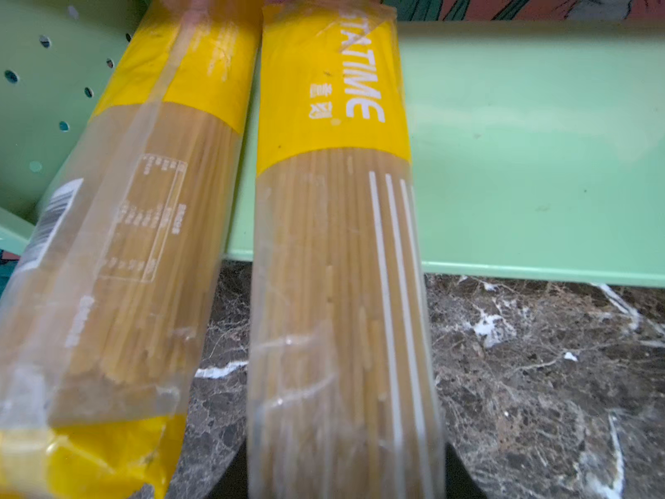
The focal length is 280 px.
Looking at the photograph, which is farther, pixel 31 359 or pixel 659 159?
pixel 659 159

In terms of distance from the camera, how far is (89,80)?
190 mm

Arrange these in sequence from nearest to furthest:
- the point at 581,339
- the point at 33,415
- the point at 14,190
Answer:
1. the point at 33,415
2. the point at 14,190
3. the point at 581,339

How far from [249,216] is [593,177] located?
0.184 metres

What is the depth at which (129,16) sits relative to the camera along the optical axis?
0.702ft

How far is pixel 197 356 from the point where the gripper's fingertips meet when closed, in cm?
6.1

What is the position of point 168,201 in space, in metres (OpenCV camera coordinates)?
(-0.072, -0.020, 0.126)

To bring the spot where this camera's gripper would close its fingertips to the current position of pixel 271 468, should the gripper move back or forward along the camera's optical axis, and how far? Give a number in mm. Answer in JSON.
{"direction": "back", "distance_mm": 33}

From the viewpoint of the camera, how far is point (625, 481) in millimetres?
183

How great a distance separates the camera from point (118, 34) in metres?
0.207

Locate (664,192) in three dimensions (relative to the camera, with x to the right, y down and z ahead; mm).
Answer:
(168, -27, 133)

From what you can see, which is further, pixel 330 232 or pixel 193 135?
pixel 193 135

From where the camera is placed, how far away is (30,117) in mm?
161

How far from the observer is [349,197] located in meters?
0.094

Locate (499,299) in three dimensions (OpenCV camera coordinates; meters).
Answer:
(0.148, 0.041, 0.243)

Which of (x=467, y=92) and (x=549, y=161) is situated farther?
(x=467, y=92)

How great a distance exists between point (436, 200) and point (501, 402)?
0.545ft

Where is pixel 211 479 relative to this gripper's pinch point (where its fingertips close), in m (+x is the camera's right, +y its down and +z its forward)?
(-0.090, 0.105, 0.114)

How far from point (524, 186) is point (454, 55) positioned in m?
0.109

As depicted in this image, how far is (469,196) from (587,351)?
18.6cm

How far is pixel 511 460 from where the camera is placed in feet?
0.640

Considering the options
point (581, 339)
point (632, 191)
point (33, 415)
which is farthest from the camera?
point (581, 339)

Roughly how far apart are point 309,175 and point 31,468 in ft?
0.366

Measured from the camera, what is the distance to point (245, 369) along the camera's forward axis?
23.8cm

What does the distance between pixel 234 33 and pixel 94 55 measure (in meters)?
0.097

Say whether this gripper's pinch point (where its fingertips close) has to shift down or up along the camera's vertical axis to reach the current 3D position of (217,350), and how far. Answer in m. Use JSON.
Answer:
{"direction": "down", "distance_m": 0.032}

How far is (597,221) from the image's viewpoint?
0.427ft
